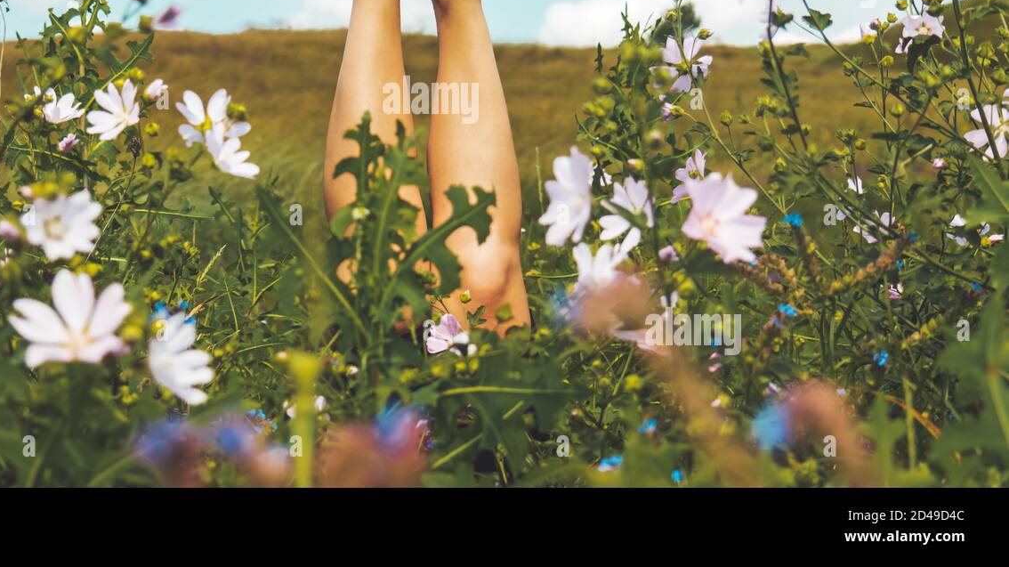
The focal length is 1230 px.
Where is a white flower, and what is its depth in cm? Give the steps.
Position in the image: (71, 321)
Opposite edges: (21, 335), (130, 305)
Apparent span = √((130 - 21)² + (335 - 305)²) = 113 px
Physical span ≈ 6.3 cm
Distance from the camera = focal length · physical span / apparent span = 1230 · 6.3 / 113 = 68.6 cm
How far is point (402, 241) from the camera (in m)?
0.789
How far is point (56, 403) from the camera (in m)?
0.705
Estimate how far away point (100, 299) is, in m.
0.697
